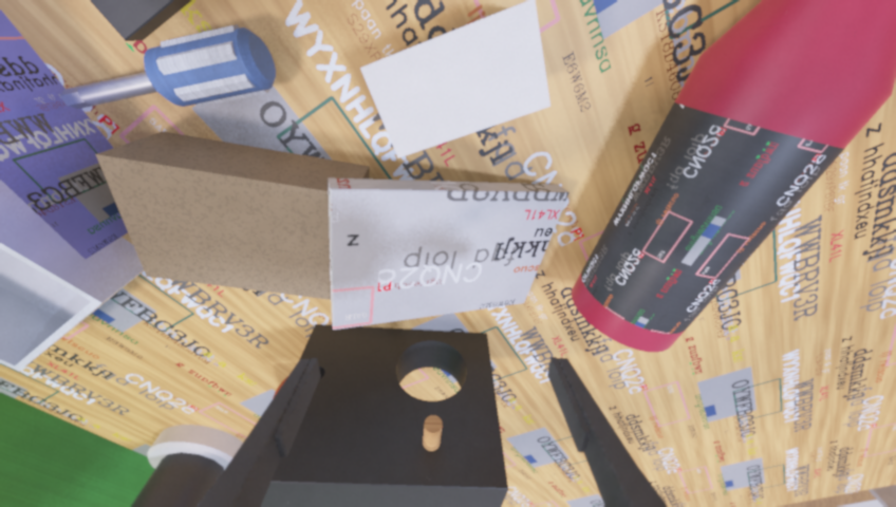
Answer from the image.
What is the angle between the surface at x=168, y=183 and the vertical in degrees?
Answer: about 90°
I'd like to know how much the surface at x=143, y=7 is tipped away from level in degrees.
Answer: about 0°
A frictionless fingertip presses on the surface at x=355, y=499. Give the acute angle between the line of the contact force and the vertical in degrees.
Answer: about 0°
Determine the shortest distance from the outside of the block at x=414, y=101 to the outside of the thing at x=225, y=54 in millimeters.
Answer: about 50 mm
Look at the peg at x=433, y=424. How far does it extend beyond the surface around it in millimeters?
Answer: about 19 mm
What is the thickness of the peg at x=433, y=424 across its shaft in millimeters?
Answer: about 10 mm
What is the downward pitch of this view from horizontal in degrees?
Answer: about 56°
